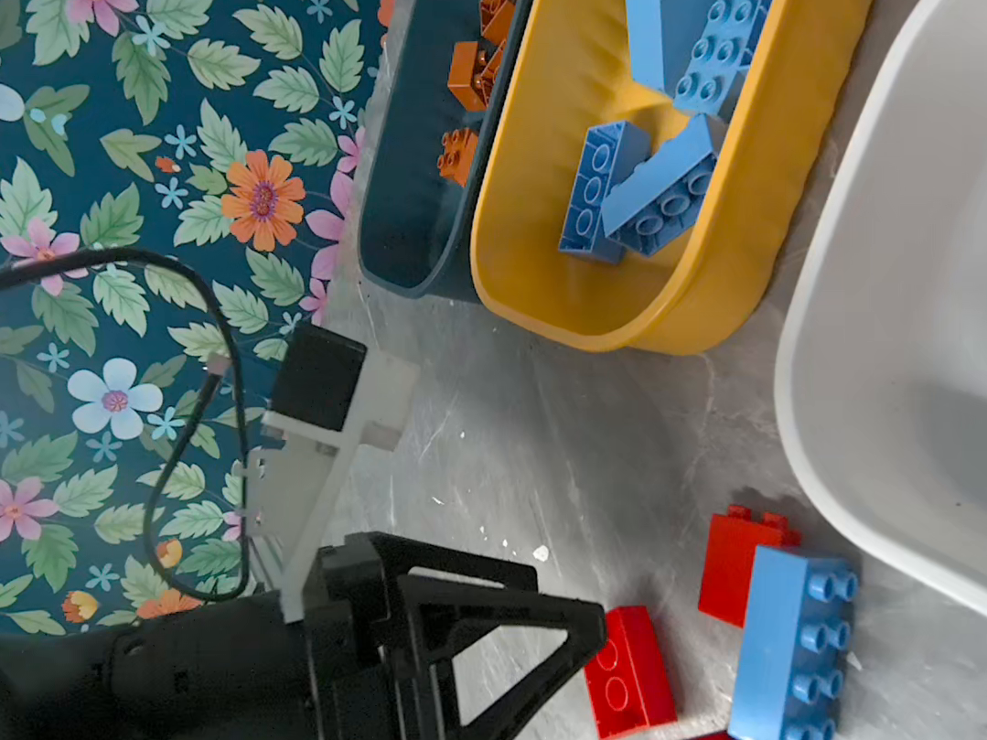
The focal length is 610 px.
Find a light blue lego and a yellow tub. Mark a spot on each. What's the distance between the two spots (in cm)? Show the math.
Light blue lego: at (801, 590), depth ≈ 20.6 cm
Yellow tub: at (673, 300), depth ≈ 22.1 cm
Difference across the image ≈ 10.1 cm
Depth difference = 22.1 − 20.6 = 1.5 cm
Straight-line distance = √(difference across the image² + depth difference²) = √(10.1² + 1.5²) = 10.2 cm
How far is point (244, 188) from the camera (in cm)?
73.7
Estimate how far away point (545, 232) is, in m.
0.35
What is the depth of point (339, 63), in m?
0.74
